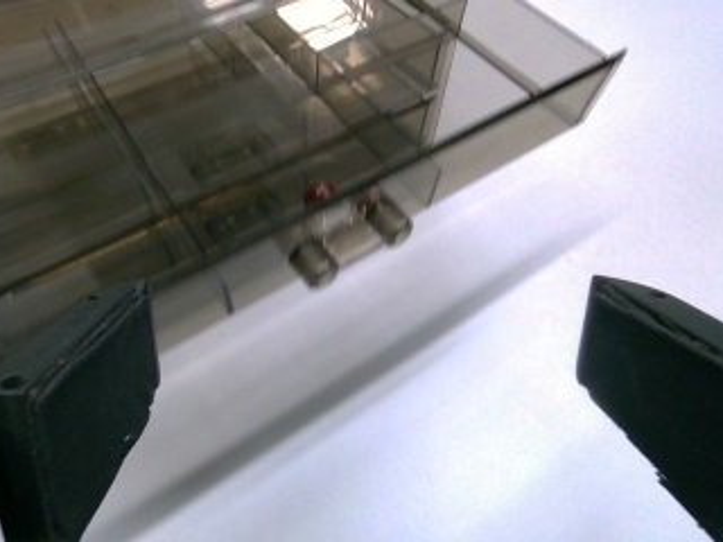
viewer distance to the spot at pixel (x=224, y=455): 17.8 centimeters
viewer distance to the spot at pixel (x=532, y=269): 23.7 centimeters
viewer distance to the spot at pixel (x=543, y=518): 17.7 centimeters
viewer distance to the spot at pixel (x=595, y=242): 24.9 centimeters
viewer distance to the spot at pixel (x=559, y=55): 18.2 centimeters
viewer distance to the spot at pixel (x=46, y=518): 5.7 centimeters
